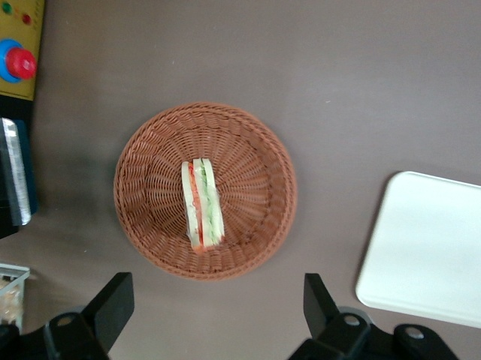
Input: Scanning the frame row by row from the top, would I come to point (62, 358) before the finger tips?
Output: No.
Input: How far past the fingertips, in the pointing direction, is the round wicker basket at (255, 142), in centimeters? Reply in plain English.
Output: The forward offset of the round wicker basket at (255, 142) from the gripper's fingertips along the gripper's pointing direction is 32.7 cm.
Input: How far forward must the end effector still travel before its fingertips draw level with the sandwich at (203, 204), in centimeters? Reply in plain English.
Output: The axial distance from the jaws to the sandwich at (203, 204) is 28.0 cm.
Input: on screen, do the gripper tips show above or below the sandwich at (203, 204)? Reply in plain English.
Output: The gripper tips appear below the sandwich at (203, 204) in the image.
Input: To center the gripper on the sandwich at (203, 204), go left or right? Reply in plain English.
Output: To line up with the sandwich at (203, 204), the gripper must shift left.
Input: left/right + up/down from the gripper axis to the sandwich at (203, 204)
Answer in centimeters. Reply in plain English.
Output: The in-plane displacement from the gripper axis to the sandwich at (203, 204) amounts to 4.6 cm left and 2.5 cm down.
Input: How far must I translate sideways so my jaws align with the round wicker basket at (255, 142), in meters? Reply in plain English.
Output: Centering the tool tip on the round wicker basket at (255, 142) calls for a sideways translation of 0.036 m right.
